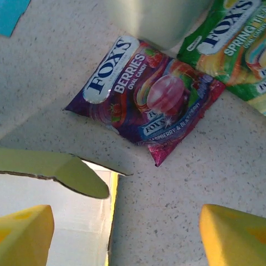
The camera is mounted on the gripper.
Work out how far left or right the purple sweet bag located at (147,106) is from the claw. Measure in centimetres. 2.6 cm to the right
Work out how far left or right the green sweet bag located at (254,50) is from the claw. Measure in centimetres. 15.0 cm to the right
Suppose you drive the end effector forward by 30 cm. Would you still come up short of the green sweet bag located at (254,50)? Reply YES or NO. NO
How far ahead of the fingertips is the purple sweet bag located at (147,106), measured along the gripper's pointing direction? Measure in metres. approximately 0.165 m
